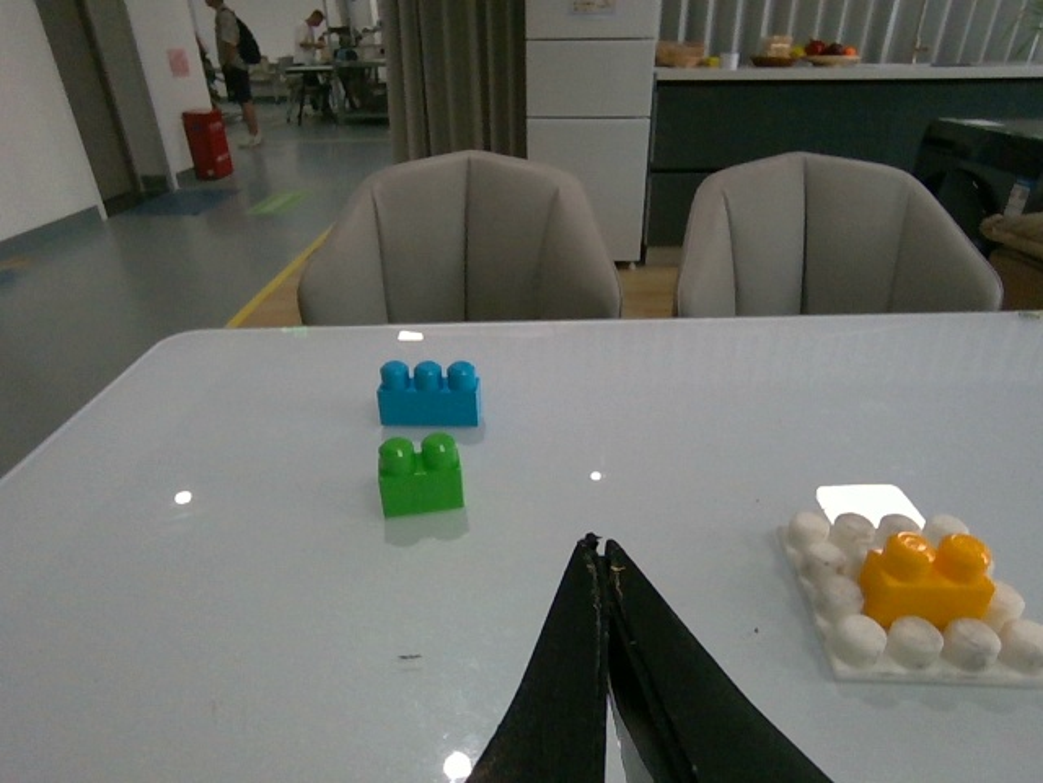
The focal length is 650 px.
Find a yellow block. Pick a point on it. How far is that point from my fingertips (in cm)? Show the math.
Where the fingertips would meet: at (578, 537), depth ≈ 10.2 cm
Yellow block: at (928, 579), depth ≈ 37.9 cm
Ahead = object depth − fingertip depth = 37.9 − 10.2 = 27.7 cm
Right of the fingertips ≈ 23.0 cm
Down from the fingertips ≈ 8.4 cm
Distance = √(ahead² + right² + down²) = √(27.7² + 23.0² + 8.4²) = 37.0 cm
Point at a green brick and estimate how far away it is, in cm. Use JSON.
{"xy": [422, 473], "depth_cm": 49.7}
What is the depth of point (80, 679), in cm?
39.3
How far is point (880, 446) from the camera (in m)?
0.598
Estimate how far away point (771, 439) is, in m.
0.613
